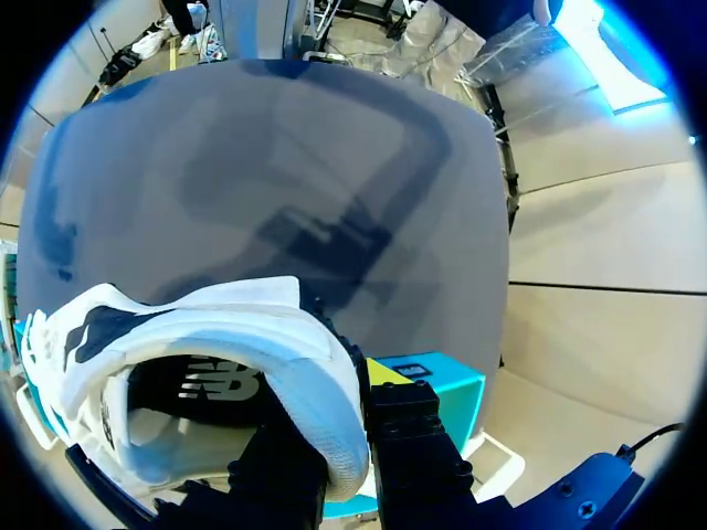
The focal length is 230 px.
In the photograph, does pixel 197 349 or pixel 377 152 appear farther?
pixel 377 152

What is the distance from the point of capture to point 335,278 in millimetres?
392

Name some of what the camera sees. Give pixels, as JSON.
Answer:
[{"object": "navy side logo", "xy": [108, 327]}]

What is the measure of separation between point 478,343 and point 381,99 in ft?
2.001

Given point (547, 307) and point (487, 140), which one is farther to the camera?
point (547, 307)

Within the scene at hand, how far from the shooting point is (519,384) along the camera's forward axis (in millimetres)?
1180

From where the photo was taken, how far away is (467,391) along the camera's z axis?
1.125 ft

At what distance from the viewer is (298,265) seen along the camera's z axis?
1.232ft

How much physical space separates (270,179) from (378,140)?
22.4 centimetres

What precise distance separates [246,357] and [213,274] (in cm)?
33.3

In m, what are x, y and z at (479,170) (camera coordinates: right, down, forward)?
(0.325, -0.252, 0.488)

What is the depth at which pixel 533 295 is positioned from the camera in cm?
105.5

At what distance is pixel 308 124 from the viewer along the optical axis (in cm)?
37.6

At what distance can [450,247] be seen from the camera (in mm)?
455

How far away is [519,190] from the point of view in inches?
57.79

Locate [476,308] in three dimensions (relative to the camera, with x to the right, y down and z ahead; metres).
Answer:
(0.288, 0.088, 0.479)

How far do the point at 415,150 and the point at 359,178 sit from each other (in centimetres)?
15.2

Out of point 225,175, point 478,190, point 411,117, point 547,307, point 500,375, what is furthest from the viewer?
point 500,375
